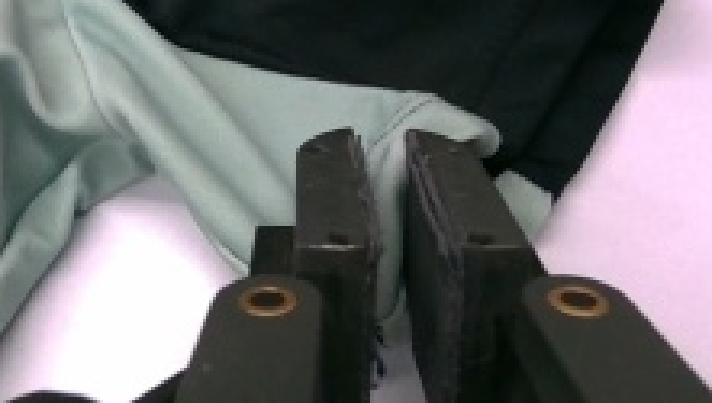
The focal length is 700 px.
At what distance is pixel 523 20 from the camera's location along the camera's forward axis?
0.120 metres

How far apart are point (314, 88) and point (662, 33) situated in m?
0.069

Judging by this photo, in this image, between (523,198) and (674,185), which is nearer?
(523,198)

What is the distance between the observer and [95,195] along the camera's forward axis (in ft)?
0.351

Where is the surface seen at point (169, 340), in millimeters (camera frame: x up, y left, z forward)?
(-22, 30, 114)

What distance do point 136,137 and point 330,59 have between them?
39 mm

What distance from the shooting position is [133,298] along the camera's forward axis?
117 millimetres

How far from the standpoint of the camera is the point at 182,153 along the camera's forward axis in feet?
0.323

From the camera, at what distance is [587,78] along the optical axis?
0.383 feet

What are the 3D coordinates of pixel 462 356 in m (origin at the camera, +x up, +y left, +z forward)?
(-0.016, -0.011, 0.077)

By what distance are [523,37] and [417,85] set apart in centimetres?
2.0

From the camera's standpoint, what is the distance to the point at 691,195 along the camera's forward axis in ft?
0.406

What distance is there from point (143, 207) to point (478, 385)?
0.193 feet

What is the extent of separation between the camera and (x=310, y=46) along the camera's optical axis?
0.124 metres

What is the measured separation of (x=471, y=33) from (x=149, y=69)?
5.6cm

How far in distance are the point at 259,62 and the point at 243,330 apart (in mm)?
70

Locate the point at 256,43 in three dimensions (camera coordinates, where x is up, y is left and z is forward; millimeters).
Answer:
(29, 18, 126)

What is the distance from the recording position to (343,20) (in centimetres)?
12.5

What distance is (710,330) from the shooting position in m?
0.114
